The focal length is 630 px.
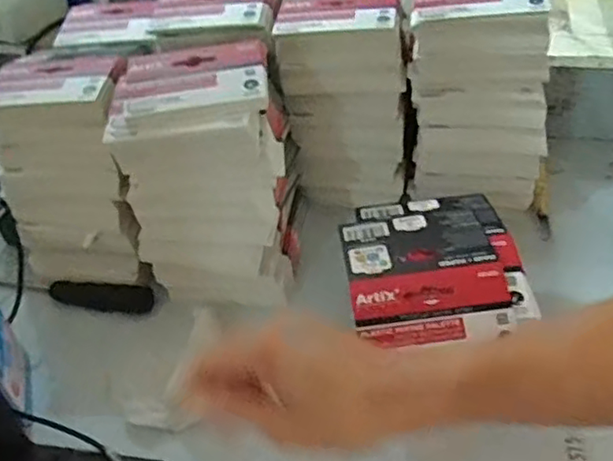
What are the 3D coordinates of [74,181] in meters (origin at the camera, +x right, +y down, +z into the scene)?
(-0.180, -0.038, 0.486)

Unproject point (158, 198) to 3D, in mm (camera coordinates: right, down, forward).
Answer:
(-109, -24, 461)

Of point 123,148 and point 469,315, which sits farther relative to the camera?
point 123,148

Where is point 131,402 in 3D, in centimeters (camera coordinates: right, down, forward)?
(-12.4, 12.2, 44.5)

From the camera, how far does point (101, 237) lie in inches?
19.73

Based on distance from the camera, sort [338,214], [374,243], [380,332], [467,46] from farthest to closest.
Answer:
1. [338,214]
2. [467,46]
3. [374,243]
4. [380,332]

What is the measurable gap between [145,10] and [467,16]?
0.951 ft

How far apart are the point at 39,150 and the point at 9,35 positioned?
0.329 meters

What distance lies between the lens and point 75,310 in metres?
0.518

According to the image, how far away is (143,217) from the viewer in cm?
47.5

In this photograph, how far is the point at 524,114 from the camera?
51.0cm

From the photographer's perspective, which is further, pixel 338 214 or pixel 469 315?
pixel 338 214

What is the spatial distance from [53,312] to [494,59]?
409mm

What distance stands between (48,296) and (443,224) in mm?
331

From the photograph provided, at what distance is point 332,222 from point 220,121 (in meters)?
0.197

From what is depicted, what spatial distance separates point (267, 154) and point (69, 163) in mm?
157

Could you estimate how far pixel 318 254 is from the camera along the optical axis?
58.0cm

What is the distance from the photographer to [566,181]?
59.7 centimetres

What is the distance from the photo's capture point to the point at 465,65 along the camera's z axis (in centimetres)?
49.5

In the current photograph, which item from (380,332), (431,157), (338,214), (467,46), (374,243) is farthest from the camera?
(338,214)

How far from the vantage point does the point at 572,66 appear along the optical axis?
614 millimetres

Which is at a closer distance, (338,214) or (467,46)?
(467,46)

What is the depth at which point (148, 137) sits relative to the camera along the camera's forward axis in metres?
0.433
